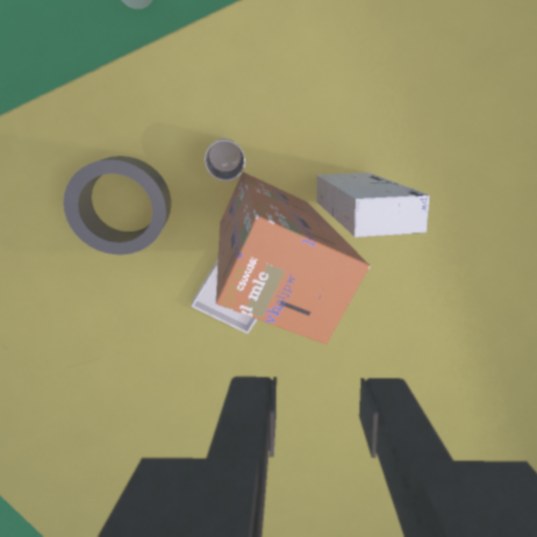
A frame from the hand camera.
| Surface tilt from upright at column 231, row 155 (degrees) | 90° |
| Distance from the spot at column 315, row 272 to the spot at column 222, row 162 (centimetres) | 25 centimetres |
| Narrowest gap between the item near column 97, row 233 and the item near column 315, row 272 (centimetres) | 6 centimetres |
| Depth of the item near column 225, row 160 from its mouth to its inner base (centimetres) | 6 centimetres |
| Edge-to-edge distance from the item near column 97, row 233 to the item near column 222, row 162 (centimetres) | 6 centimetres |
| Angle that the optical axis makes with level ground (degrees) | 69° |
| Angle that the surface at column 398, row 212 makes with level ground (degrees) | 0° |
